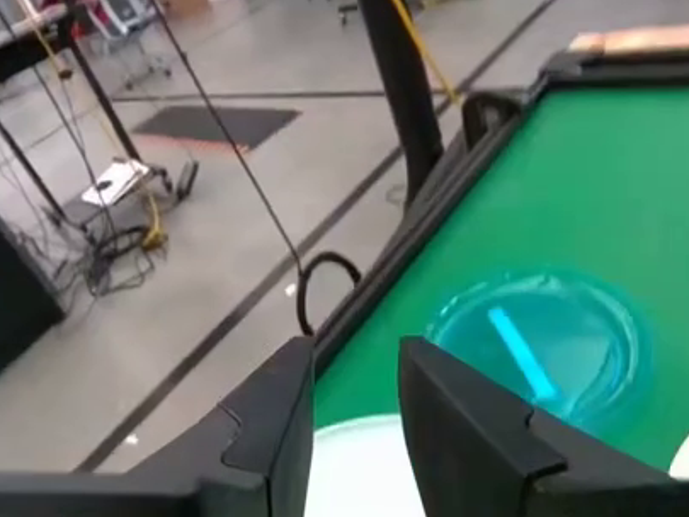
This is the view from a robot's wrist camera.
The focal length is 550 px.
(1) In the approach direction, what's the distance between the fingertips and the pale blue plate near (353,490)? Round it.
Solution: About 18 cm.
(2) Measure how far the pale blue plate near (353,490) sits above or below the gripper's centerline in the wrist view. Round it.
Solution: Just 19 cm down.
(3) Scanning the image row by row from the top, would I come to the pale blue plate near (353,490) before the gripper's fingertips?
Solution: No.
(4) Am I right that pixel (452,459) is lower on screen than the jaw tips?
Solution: Yes.
